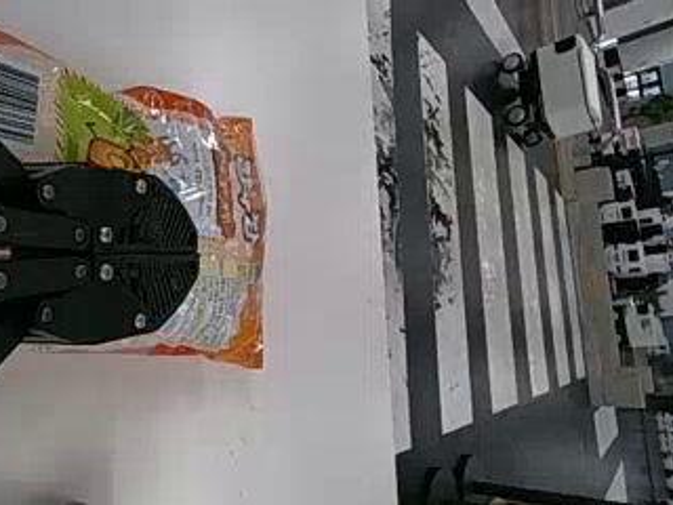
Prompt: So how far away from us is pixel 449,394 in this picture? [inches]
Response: Its depth is about 92.9 inches.

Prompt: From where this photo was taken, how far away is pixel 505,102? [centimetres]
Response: Somewhere near 414.5 centimetres.

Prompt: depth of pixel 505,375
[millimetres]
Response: The camera is 3109 millimetres from pixel 505,375.

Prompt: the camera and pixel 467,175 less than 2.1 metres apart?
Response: nope

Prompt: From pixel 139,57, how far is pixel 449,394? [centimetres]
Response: Somewhere around 233.7 centimetres.

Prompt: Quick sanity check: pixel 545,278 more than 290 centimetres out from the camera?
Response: yep

